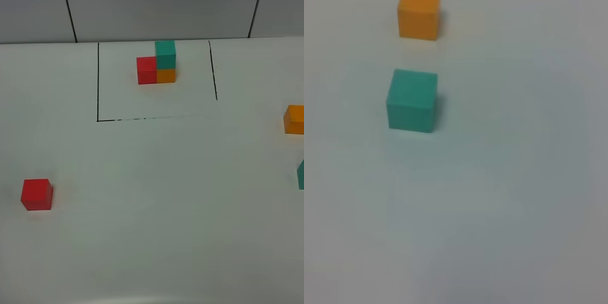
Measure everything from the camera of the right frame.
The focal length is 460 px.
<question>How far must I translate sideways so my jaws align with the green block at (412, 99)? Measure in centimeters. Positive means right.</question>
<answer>-1.6</answer>
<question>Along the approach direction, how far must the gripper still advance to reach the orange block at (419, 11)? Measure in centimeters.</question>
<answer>38.7</answer>
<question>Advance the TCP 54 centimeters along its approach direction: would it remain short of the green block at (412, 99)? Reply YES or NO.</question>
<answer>NO</answer>
